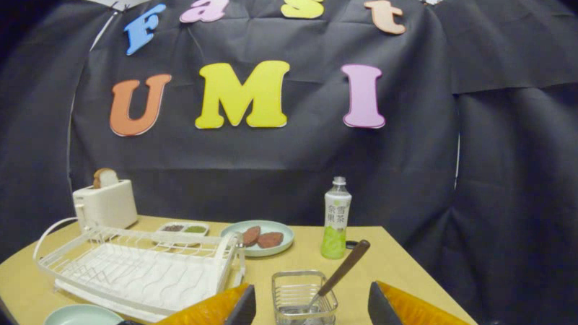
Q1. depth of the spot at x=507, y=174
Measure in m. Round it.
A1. 0.51 meters

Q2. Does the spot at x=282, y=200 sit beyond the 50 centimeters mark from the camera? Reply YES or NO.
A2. YES

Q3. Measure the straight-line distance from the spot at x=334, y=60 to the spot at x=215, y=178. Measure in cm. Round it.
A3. 71 centimeters

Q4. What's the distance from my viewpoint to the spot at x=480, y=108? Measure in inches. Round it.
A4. 26 inches

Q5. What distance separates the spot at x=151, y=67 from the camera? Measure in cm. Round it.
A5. 82 centimeters

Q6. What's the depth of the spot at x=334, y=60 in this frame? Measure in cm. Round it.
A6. 86 centimeters

